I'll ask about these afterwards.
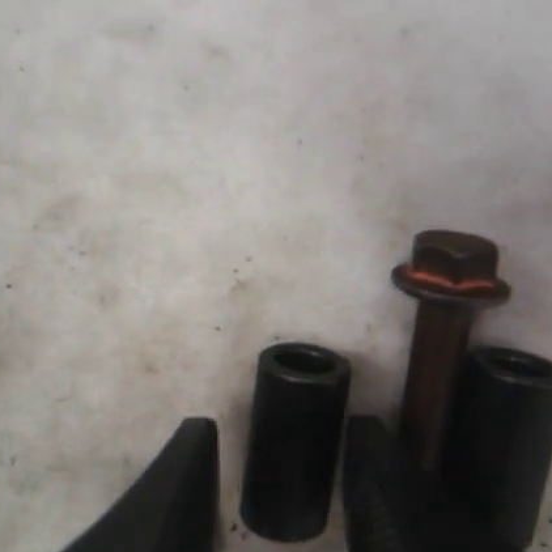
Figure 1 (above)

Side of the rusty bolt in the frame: right.
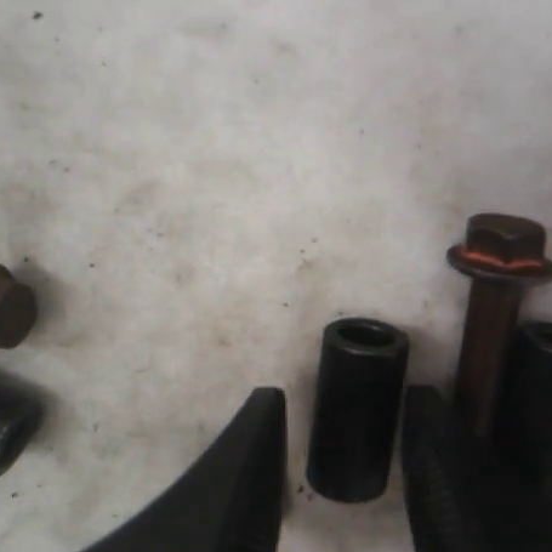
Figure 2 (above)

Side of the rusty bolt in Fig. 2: right.
